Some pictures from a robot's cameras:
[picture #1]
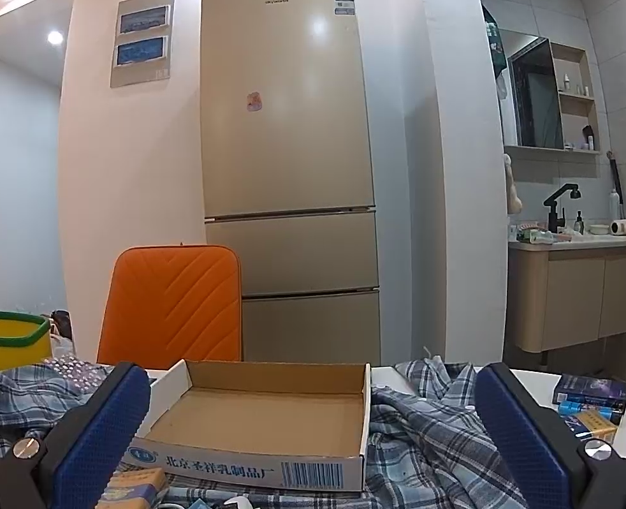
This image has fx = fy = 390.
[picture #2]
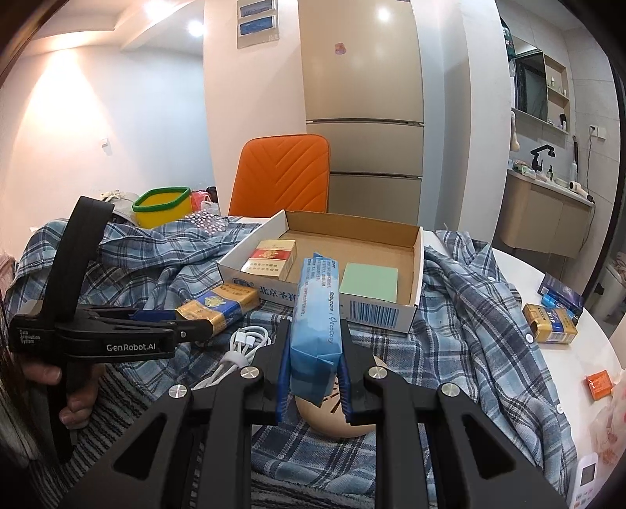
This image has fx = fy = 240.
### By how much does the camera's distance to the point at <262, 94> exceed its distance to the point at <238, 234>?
0.8 metres

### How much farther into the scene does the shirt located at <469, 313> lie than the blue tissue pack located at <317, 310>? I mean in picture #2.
0.1 metres

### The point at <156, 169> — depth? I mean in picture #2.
2.3 metres

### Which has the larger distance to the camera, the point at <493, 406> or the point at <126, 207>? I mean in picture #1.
the point at <126, 207>

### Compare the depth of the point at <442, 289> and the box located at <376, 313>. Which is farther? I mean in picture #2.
the point at <442, 289>

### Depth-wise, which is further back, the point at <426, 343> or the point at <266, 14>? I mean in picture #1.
the point at <426, 343>

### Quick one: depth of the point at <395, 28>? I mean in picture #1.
1.5 metres

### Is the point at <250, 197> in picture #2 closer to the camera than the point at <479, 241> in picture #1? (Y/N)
Y

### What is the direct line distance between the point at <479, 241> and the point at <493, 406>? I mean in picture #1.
1.3 metres

